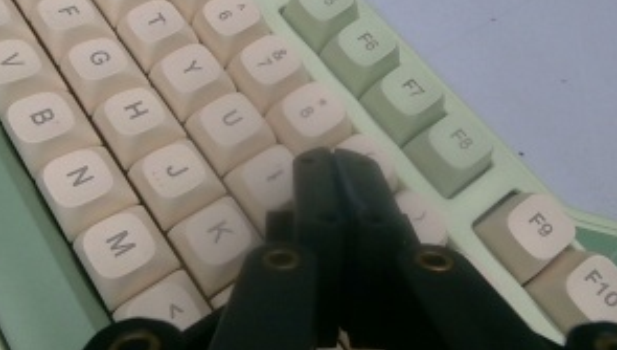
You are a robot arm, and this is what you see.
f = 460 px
So how far away from us is the keyboard located at column 166, row 103 in this picture? Round it. Reply in plain English.
It's about 12 centimetres away.
Estimate how far from the lens the surface at column 450, row 70 is. Round it. Reply in plain English.
19 centimetres from the camera.
Taking depth into account, what's the distance between the surface at column 574, row 97 and the keyboard located at column 166, row 103? Round it. Reply in plain English.
About 17 centimetres.
which one closer to camera, the surface at column 61, row 210 or the surface at column 335, row 47? Reply in plain English.
The surface at column 61, row 210 is nearer the lens.
which of the surface at column 574, row 97 and the surface at column 304, row 172 does the camera see from farther away
Reply in plain English.
The surface at column 574, row 97 is farther.
